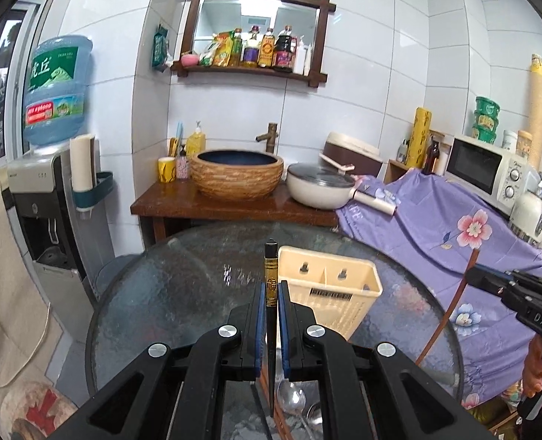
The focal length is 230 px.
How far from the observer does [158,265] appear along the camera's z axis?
1.592 ft

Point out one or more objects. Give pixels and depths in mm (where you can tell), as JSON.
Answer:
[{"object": "wooden counter", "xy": [229, 208], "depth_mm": 800}, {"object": "woven basin", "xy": [238, 171], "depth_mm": 766}, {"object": "water dispenser", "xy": [47, 208]}, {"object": "white pan", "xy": [321, 186], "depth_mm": 803}, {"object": "gold band", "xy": [271, 268]}, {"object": "cream slotted utensil holder", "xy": [329, 291], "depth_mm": 264}]

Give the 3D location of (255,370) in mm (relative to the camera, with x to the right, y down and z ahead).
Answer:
(-5, 50, 64)

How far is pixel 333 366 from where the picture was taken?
58mm

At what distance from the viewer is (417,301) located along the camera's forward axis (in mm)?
454

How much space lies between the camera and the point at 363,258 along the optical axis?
0.615 m

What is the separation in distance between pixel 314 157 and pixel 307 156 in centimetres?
3.7

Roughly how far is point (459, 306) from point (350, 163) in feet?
2.511

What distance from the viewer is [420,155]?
1041 millimetres

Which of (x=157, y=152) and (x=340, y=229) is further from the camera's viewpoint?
(x=157, y=152)

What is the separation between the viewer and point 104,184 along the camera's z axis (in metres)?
0.625

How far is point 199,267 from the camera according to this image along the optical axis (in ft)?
1.651

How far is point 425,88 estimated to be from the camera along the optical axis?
1035 millimetres

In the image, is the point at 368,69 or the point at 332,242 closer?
the point at 332,242

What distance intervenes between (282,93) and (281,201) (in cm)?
58.7

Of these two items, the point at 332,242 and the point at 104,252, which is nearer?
the point at 332,242

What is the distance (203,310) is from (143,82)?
2.753 feet

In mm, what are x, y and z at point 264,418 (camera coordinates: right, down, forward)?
(-10, 267, 220)
